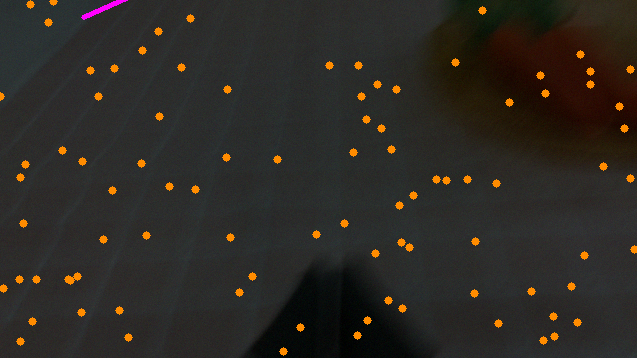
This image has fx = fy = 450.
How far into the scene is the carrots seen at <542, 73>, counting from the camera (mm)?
363 millimeters.
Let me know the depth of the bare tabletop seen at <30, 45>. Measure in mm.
546 millimeters.
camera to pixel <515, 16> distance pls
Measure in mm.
429 millimeters.
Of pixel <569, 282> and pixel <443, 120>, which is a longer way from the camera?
Pixel <443, 120>.
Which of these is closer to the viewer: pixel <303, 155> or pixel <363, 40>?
Pixel <303, 155>.
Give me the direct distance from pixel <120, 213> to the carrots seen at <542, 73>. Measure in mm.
340 millimeters.
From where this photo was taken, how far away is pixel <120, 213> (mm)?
318 millimeters.
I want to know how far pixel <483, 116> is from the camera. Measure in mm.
339 millimeters.
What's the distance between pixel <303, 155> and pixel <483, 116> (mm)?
139 millimeters.
